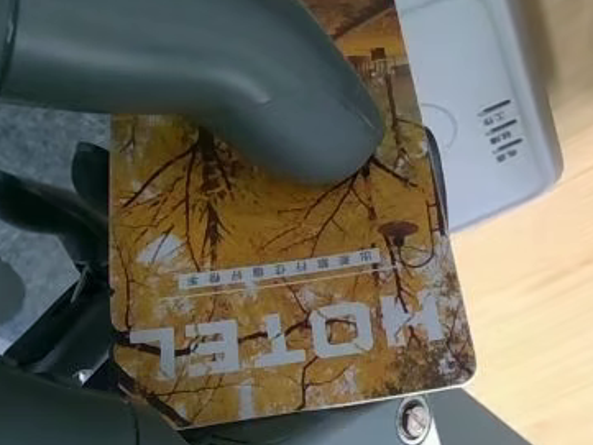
Q1. The point at (526, 281) is how far from the camera?
[A] 0.078 m [B] 0.301 m [C] 0.040 m [D] 0.153 m
A1. B

Q2. how much behind the point at (442, 35) is the point at (583, 97)
[A] 0.061 m [B] 0.040 m [C] 0.094 m [D] 0.144 m
A2. A

Q3. Which has more distance from the camera: the point at (150, 253) or the point at (475, 179)?
[A] the point at (150, 253) [B] the point at (475, 179)
A3. B

Q4. Quick one: depth of the point at (465, 0)?
[A] 0.164 m [B] 0.087 m
A4. A

